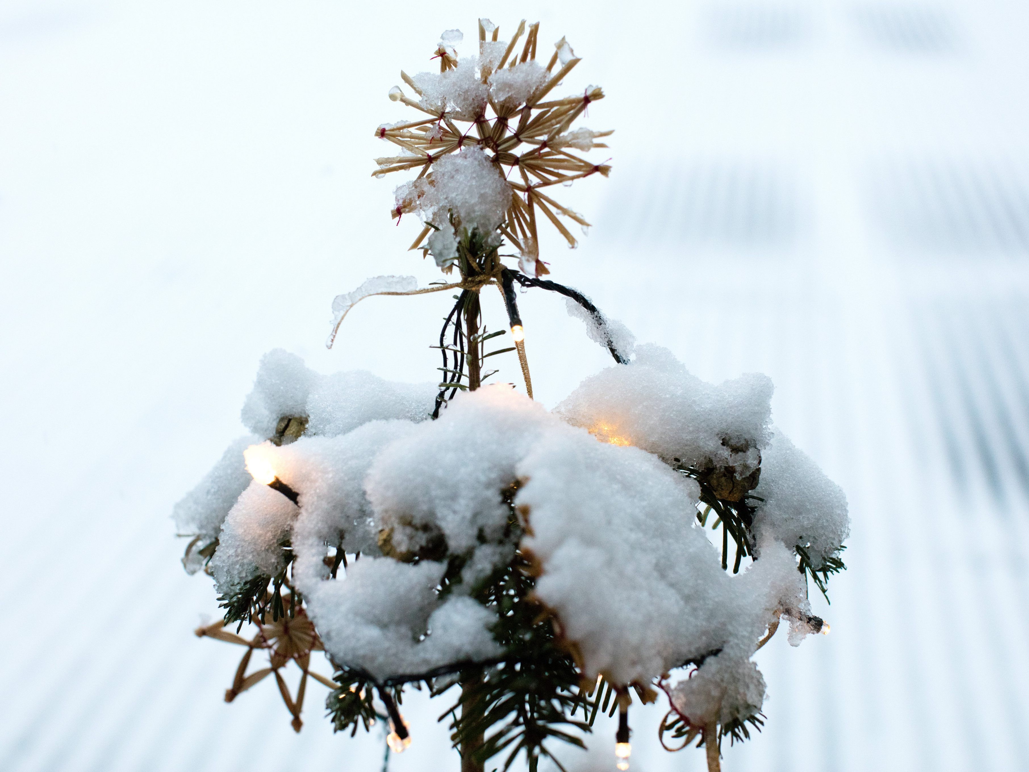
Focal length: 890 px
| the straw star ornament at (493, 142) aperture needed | 11 centimetres |
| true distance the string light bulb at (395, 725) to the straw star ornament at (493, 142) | 25 centimetres |
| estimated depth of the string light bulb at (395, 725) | 34 centimetres |
